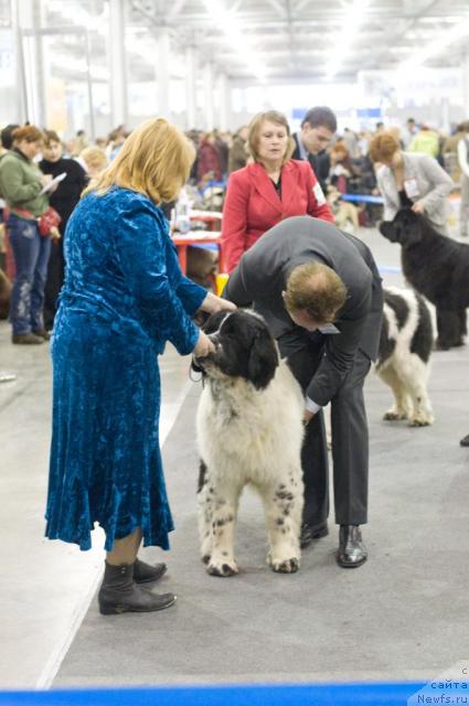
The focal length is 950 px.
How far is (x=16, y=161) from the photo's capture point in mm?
7688

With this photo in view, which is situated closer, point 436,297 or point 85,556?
point 85,556

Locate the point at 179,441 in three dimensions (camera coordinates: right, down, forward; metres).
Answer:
(-0.30, 0.49, 5.22)

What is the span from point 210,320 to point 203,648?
1.03 metres

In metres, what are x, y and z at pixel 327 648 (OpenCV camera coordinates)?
(0.28, 0.89, 2.84)

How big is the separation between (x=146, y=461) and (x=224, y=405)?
15.5 inches

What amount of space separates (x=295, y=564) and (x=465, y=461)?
63.8 inches

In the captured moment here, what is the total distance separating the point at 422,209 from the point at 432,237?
1.25ft

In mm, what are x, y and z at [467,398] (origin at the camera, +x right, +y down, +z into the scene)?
(1501, 295, 6105)

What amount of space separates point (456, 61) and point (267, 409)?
4621 centimetres

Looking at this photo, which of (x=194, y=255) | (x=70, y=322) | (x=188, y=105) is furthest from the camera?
(x=188, y=105)

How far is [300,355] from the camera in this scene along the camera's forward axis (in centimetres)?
357

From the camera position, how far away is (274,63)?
45969mm

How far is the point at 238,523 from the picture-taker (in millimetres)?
3998

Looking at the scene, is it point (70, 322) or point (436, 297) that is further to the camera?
point (436, 297)

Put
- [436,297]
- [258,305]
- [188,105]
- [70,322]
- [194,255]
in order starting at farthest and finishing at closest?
[188,105], [194,255], [436,297], [258,305], [70,322]

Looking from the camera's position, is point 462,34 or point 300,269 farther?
point 462,34

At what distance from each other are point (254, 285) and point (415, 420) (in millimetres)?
2465

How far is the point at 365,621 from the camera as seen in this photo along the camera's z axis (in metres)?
3.03

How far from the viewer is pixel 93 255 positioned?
110 inches

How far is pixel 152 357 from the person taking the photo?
294cm

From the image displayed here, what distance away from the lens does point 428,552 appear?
143 inches

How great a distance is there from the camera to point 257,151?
4332 mm
